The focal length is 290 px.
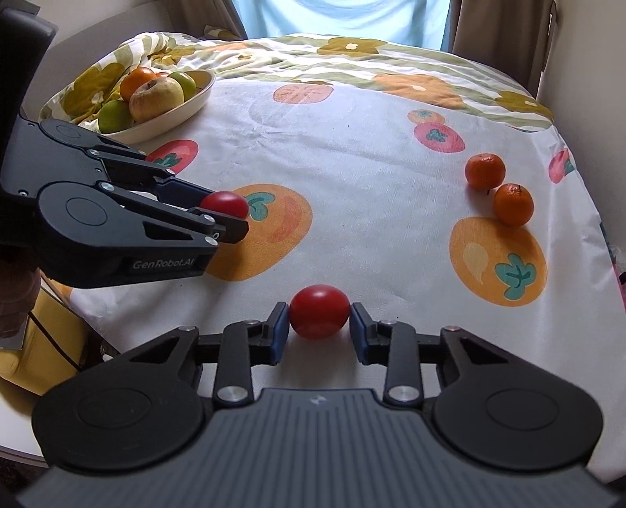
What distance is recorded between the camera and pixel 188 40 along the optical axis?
4.047ft

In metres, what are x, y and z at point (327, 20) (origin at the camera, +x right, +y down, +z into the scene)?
(0.064, -1.234, 1.295)

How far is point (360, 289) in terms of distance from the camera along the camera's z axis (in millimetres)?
183

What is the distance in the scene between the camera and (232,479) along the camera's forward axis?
3.4 cm

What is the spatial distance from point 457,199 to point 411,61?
96.5cm

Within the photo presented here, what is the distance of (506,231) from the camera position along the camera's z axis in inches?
8.03

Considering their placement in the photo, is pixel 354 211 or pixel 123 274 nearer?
pixel 123 274

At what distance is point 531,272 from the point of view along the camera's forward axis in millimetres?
179

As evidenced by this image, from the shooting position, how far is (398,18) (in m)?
1.18

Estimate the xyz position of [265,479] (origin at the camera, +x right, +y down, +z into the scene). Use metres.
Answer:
(-0.008, 0.038, 0.034)

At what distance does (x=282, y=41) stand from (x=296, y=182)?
1252 mm

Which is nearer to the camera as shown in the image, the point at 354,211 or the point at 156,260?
the point at 156,260

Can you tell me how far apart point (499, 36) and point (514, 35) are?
0.09 metres

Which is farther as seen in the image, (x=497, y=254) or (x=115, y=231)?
(x=497, y=254)

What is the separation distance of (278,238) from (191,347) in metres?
0.14

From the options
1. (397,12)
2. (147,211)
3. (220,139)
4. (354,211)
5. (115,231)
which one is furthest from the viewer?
(397,12)

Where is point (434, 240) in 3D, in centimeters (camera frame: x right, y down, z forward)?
(8.7, 0.0, 20.4)

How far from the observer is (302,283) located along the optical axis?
0.614ft

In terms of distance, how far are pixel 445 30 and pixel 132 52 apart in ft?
4.83

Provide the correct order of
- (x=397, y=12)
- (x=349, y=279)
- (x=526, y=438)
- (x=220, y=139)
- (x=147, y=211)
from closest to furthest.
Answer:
(x=526, y=438) → (x=147, y=211) → (x=349, y=279) → (x=220, y=139) → (x=397, y=12)

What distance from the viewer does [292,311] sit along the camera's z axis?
137 mm

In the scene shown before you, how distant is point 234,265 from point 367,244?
0.10 m

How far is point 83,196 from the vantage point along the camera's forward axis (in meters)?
0.08
